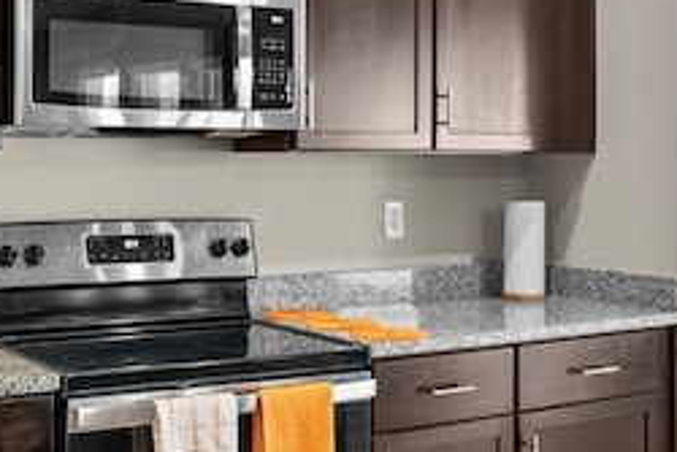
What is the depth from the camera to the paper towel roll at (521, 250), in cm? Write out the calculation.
Edges: (524, 199), (523, 300)
Real size across the line of sight ≈ 30.9 cm
Size in pixels = √((524 − 523)² + (300 − 199)²) = 101 px
Focal length ≈ 1180 px
Depth = focal length × real size ÷ size in pixels = 1180 × 30.9 ÷ 101 = 361.0 cm
